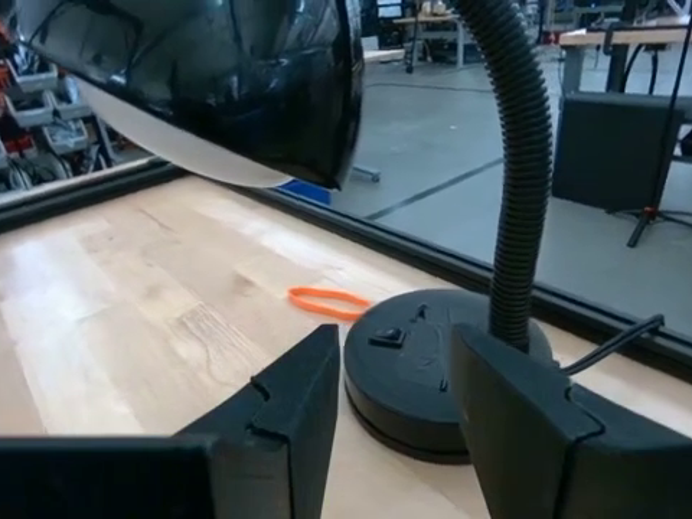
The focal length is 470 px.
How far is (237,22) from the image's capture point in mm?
154

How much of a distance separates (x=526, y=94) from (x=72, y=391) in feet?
1.096

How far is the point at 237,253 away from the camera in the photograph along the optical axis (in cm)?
48.2

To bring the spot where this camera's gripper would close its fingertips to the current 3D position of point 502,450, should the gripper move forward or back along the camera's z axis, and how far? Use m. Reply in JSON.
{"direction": "back", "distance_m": 0.032}

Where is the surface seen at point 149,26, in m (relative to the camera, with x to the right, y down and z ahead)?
(-0.062, -0.073, 0.145)

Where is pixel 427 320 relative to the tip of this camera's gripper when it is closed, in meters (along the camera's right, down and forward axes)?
(0.043, 0.021, 0.197)

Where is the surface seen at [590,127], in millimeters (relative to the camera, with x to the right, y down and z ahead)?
(1231, -665, 2336)

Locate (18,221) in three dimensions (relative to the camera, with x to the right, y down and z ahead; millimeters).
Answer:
(-428, -50, 603)

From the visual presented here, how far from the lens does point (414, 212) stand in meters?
2.523

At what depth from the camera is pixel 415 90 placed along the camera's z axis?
532.3 cm

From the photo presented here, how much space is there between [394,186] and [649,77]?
5.858 feet

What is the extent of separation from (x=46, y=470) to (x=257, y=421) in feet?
0.096

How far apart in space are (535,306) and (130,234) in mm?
450

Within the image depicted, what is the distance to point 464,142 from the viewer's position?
3.581 meters

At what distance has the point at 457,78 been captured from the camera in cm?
545.7

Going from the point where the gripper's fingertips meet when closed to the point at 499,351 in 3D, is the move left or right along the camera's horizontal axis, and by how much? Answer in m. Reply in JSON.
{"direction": "right", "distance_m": 0.018}

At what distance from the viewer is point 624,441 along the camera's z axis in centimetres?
5.6

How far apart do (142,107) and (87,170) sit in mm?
2226

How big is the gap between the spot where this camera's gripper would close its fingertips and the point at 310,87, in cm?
9.9

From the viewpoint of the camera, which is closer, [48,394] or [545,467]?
[545,467]

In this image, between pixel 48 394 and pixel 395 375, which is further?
pixel 48 394

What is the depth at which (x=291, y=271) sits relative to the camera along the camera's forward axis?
43.8 cm

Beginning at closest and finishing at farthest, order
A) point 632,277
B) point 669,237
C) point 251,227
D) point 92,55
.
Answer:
point 92,55 < point 251,227 < point 632,277 < point 669,237

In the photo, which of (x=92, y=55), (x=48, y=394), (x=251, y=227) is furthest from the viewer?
(x=251, y=227)

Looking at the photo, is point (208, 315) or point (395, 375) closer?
point (395, 375)

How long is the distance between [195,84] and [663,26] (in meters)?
2.623

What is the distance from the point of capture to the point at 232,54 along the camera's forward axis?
6.05 inches
